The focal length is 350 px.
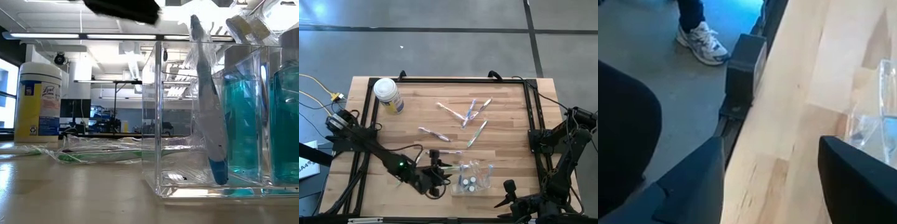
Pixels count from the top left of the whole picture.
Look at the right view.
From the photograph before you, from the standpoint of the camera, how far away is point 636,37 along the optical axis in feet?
4.72

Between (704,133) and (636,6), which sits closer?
(704,133)

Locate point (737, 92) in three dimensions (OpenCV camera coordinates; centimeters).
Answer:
(-1.0, -1.9, 32.7)

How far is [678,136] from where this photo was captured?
120.8 cm

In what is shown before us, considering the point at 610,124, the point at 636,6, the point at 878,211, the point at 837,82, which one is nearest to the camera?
the point at 878,211

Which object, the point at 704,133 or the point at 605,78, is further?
the point at 704,133

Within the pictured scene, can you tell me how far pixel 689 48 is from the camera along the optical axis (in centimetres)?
141.6

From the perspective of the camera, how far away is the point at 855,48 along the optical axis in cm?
40.4

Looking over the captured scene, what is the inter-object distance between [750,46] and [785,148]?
0.326ft

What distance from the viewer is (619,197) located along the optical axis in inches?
28.82

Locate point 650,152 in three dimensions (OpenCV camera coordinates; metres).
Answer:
(-0.201, 0.082, 0.725)

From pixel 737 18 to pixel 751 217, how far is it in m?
1.35

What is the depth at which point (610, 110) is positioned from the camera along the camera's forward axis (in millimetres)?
640

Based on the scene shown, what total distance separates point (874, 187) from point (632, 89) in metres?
0.67

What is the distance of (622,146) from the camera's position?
0.67m

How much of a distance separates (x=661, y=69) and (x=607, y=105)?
741 mm

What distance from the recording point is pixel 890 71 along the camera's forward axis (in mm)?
389
